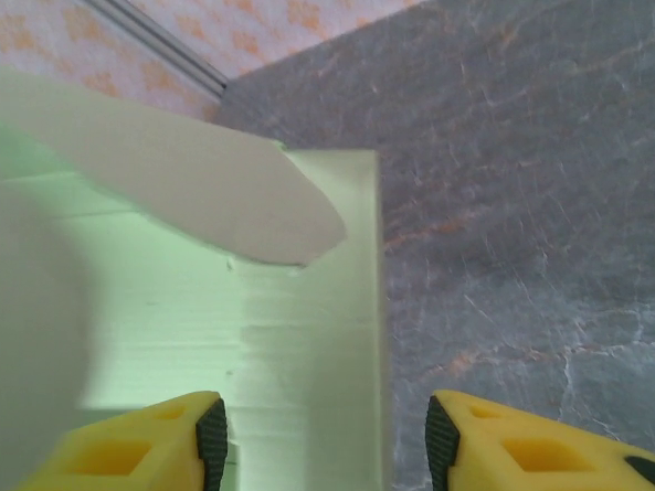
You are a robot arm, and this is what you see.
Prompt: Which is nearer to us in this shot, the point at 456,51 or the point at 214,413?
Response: the point at 214,413

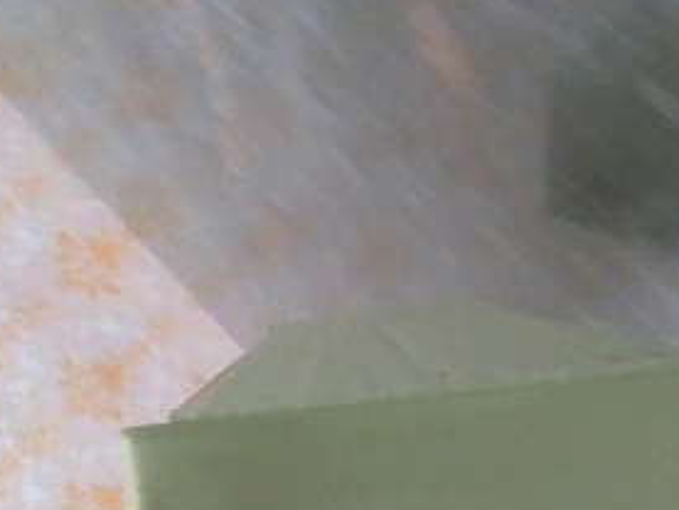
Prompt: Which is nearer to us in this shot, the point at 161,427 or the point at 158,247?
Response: the point at 161,427

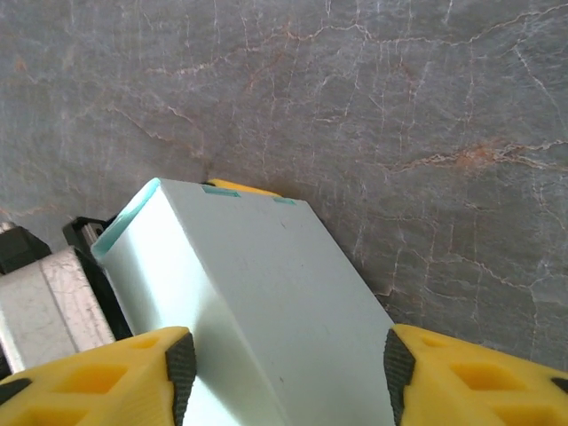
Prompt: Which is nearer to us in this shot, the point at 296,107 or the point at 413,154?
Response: the point at 413,154

